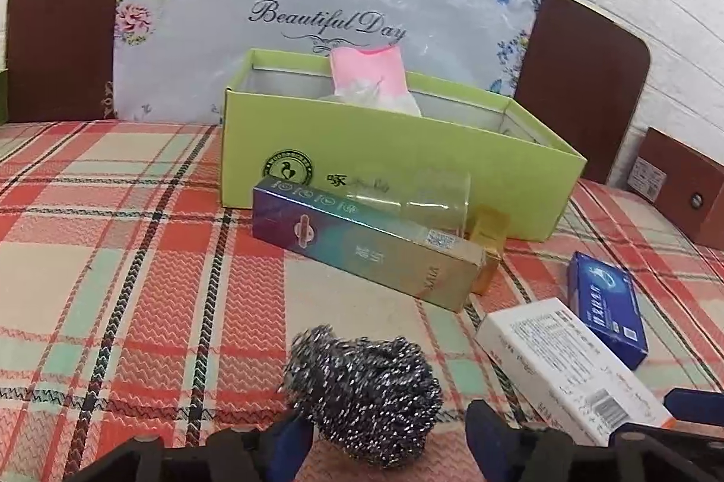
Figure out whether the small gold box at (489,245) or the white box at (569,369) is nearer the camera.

white box

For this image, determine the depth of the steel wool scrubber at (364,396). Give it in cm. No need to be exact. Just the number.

14

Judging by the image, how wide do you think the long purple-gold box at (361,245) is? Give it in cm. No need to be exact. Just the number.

4

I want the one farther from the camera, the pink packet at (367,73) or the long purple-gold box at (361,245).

pink packet

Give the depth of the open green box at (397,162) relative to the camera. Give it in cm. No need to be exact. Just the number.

30

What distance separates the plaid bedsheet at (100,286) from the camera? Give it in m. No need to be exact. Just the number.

0.21

